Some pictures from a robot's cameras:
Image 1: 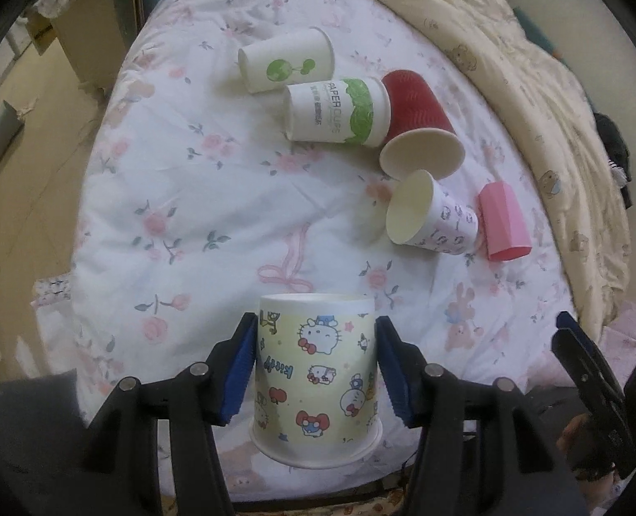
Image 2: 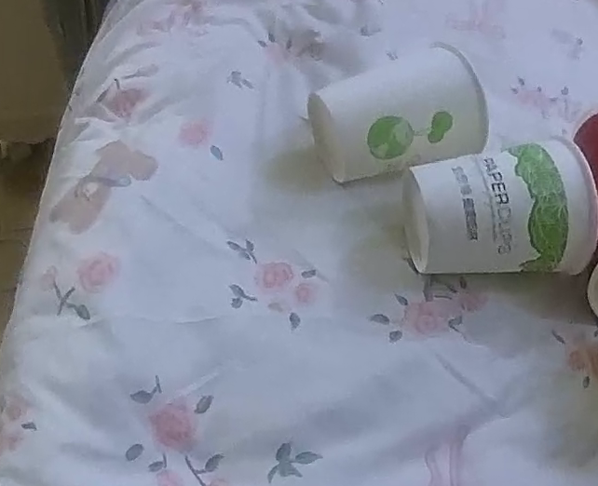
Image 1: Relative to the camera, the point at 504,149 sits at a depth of 332 mm.
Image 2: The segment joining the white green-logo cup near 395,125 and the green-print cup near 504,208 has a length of 75 mm.
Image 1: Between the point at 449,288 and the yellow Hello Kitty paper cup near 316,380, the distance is 226 mm.
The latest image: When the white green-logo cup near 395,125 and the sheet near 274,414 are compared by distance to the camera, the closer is the sheet.
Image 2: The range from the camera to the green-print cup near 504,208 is 249 mm.
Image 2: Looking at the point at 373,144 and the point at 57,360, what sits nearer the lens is the point at 57,360.
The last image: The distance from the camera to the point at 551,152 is 259 mm.
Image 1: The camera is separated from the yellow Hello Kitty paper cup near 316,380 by 89 mm.
